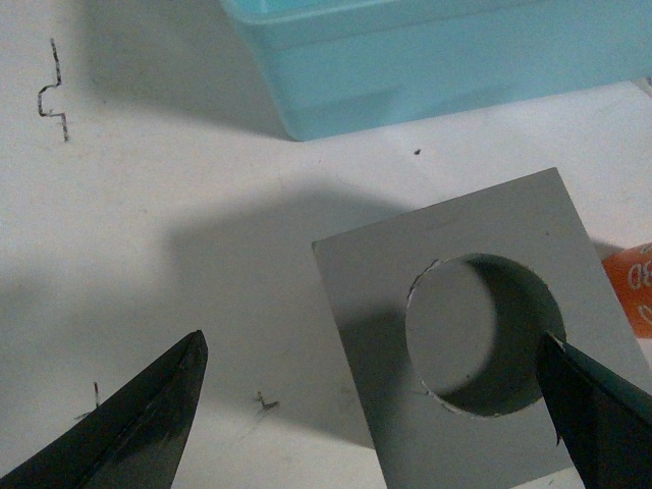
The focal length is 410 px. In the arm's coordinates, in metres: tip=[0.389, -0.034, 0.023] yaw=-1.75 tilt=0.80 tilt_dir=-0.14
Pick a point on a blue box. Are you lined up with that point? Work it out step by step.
Blue box: at (347, 65)
Where the gripper would land if lowered straight down: (355, 342)
Gap right in the image ≈ -0.003 m
Gap up in the image ≈ 0.106 m
Image right, in the arm's axes = (cos(yaw), sin(yaw)) = (cos(-1.75), sin(-1.75)) = (-0.178, -0.984)
Image up, in the arm's axes = (-sin(yaw), cos(yaw)) = (0.984, -0.178)
Move = gap right × image right + gap up × image up = -0.003 × (-0.178, -0.984) + 0.106 × (0.984, -0.178) = (0.105, -0.016) m
New position = tip + move = (0.389, -0.034) + (0.105, -0.016) = (0.494, -0.050) m
Length of the move = √(0.105² + (-0.016)²) = 0.106 m
Lined up (within 0.02 m)? 0.106 ≥ 0.02, so no
